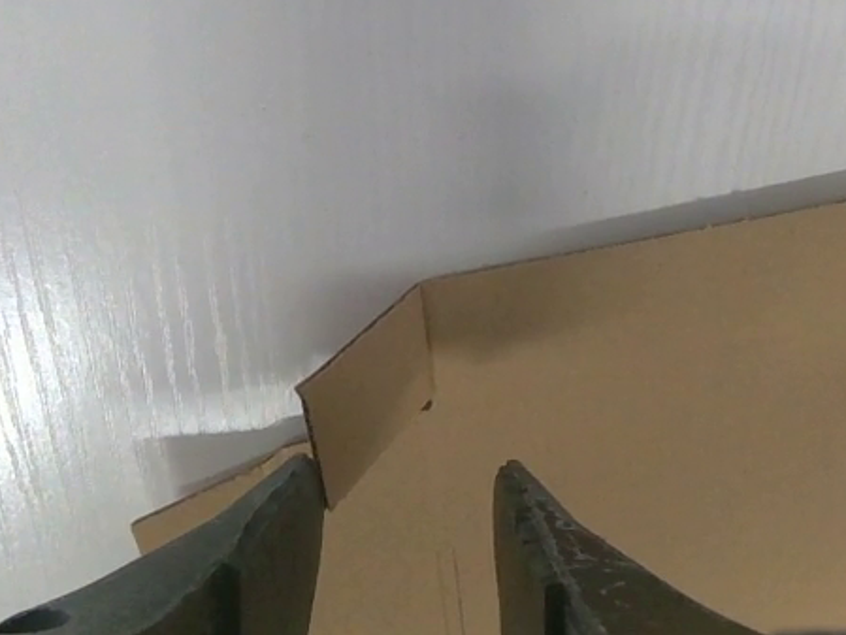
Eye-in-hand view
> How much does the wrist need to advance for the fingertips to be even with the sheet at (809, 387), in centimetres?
4 centimetres ahead.
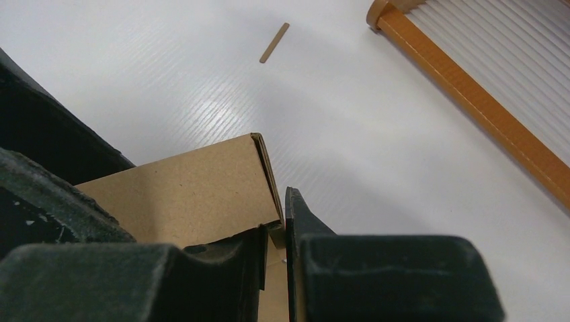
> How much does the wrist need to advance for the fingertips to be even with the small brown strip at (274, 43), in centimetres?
16 centimetres ahead.
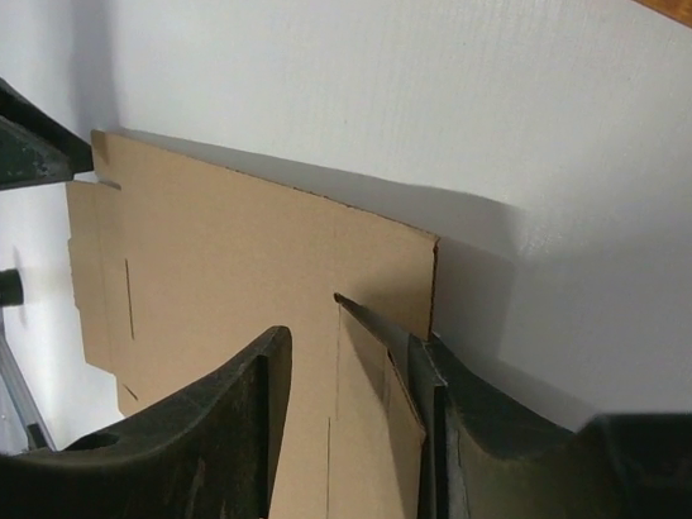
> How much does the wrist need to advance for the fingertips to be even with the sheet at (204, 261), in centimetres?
7 centimetres ahead.
